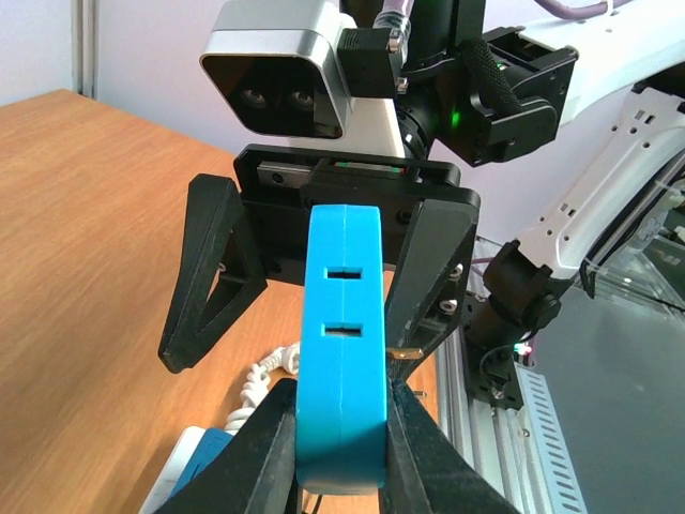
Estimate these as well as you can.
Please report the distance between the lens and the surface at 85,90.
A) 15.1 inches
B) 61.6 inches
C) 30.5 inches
C) 30.5 inches

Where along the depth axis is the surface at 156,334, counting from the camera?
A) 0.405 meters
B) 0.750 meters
A) 0.405 meters

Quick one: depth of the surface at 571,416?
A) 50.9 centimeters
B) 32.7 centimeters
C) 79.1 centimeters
A) 50.9 centimeters

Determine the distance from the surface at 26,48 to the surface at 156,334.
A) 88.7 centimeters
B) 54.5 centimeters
B) 54.5 centimeters

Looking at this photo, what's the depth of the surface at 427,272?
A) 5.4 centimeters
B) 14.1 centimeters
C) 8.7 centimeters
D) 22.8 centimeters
B) 14.1 centimeters

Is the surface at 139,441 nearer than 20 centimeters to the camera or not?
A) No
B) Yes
A) No

